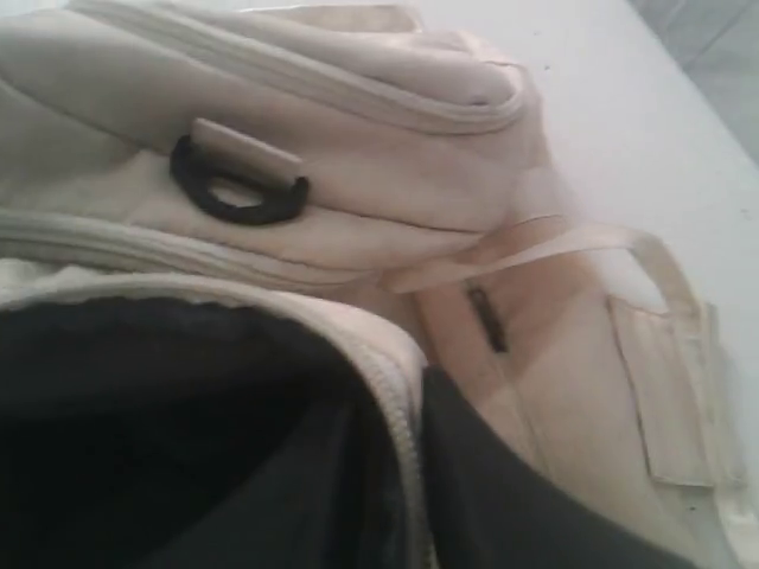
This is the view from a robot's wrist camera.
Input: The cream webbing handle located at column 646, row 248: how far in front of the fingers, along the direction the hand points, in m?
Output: About 0.207 meters along the axis.
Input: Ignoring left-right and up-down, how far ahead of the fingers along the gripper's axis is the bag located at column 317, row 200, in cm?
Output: It's 12.3 centimeters.
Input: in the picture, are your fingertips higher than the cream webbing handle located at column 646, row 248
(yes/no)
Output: No.
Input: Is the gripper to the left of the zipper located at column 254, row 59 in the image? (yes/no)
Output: no
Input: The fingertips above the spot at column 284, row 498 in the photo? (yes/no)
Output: Yes.
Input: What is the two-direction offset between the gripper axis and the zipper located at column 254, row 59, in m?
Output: The in-plane displacement from the gripper axis to the zipper located at column 254, row 59 amounts to 0.043 meters to the left and 0.068 meters up.
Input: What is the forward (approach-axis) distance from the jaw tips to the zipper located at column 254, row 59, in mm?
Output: Close to 117 millimeters.
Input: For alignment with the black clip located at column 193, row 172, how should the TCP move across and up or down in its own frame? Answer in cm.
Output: To line the gripper up with the black clip located at column 193, row 172 in its own frame, it should move 6.6 centimeters to the left and 3.1 centimeters up.
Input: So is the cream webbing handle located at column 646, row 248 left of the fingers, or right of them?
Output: Should be right.
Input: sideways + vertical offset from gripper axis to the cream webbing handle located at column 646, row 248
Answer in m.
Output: You'd move 0.150 meters to the right and 0.034 meters down.
